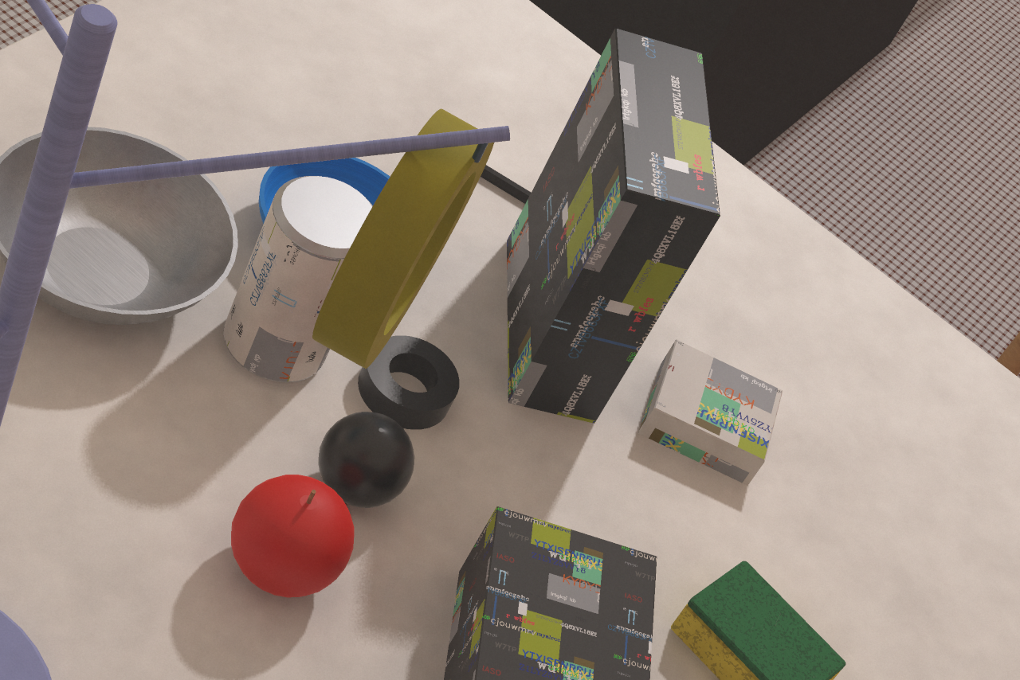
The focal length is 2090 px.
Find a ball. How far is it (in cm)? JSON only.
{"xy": [366, 459], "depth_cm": 120.6}
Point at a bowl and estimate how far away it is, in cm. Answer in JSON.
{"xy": [126, 233], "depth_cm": 131.9}
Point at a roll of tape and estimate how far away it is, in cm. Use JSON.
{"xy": [405, 400], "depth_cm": 128.9}
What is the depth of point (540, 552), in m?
1.18
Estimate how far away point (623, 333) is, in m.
1.30
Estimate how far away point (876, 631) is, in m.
1.33
